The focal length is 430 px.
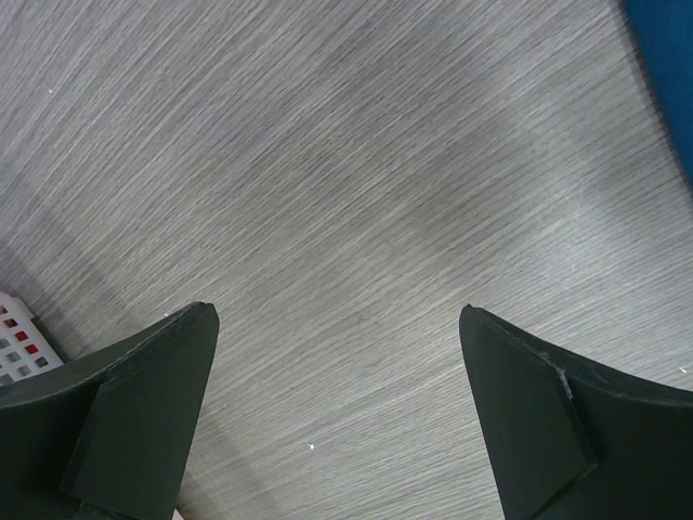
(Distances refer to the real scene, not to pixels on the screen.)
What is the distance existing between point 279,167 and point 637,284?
0.178 metres

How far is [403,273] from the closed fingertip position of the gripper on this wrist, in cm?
7.7

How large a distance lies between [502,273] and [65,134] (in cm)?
25.4

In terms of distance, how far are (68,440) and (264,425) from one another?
21.6 centimetres

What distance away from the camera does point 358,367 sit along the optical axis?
0.792 ft

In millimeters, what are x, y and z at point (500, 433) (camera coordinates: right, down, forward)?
(41, 46, 113)

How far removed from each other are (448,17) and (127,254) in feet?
0.715

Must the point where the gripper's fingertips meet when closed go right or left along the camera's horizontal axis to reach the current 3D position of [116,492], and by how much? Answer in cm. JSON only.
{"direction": "left", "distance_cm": 4.3}

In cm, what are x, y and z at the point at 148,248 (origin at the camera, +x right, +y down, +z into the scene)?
(-11.9, -0.8, 25.3)

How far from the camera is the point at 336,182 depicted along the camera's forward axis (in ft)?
0.696

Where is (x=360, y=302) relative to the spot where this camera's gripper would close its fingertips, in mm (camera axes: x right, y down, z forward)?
(10, 3, 80)

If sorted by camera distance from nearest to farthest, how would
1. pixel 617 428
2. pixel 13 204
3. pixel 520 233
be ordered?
pixel 617 428, pixel 520 233, pixel 13 204

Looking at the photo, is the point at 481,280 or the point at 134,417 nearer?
the point at 134,417

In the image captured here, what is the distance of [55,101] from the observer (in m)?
0.238

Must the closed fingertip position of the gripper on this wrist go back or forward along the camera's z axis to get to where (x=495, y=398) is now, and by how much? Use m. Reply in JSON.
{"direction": "back", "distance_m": 0.033}

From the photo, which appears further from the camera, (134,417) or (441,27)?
(441,27)

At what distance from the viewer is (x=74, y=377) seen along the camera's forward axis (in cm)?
8.2

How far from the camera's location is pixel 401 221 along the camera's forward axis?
8.26 inches

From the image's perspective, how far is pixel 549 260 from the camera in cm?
19.8

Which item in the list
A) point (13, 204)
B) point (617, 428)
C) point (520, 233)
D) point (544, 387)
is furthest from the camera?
point (13, 204)

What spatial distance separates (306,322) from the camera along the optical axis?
0.791 ft

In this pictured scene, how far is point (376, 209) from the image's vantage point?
211 mm

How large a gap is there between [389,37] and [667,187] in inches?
5.31

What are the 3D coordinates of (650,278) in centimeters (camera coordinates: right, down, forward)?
(13.6, 0.7, 18.9)

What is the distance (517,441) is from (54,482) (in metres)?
0.095

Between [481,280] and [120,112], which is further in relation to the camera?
[120,112]

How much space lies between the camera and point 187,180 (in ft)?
0.762
